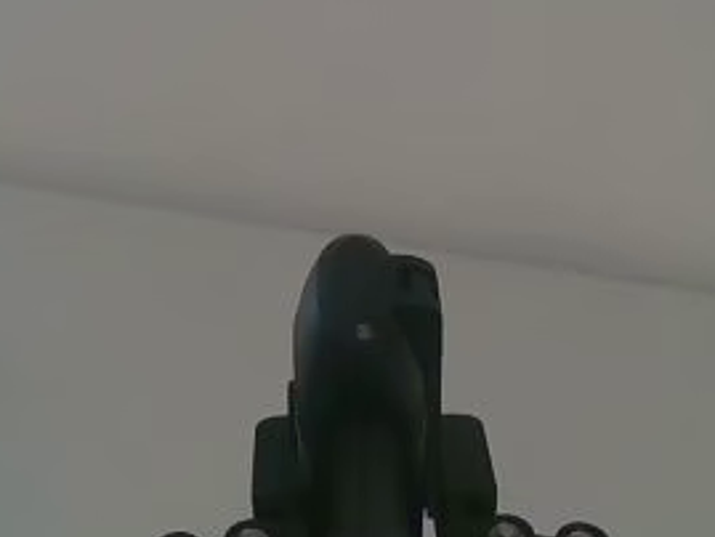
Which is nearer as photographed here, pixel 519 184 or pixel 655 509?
pixel 655 509

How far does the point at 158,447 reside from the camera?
0.465 metres

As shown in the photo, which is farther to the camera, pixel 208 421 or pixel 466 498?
pixel 208 421

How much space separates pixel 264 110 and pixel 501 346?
0.218 meters

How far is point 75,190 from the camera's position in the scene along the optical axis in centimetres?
70.7

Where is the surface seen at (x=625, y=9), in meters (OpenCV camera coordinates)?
(0.145, -0.141, 0.564)

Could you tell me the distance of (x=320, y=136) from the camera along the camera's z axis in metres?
0.650

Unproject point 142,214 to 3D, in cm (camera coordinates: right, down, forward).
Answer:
(-13.7, -3.5, 65.8)

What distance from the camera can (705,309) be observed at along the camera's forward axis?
0.593 meters

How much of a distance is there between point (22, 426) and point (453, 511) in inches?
14.12

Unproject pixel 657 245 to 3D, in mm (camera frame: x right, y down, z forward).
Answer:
(177, -14, 621)

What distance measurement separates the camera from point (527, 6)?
22.73 inches

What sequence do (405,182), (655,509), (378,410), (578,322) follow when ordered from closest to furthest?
(378,410), (655,509), (578,322), (405,182)

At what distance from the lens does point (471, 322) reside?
56.6cm

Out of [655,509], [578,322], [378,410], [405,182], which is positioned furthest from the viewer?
[405,182]

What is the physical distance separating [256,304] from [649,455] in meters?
0.218

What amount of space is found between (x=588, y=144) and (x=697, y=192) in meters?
0.067

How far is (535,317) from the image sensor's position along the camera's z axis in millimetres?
576

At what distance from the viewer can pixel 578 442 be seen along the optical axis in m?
0.487

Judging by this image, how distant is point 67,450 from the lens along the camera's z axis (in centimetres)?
46.1

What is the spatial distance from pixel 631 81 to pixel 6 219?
38.4 cm

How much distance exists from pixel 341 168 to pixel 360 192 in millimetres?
19
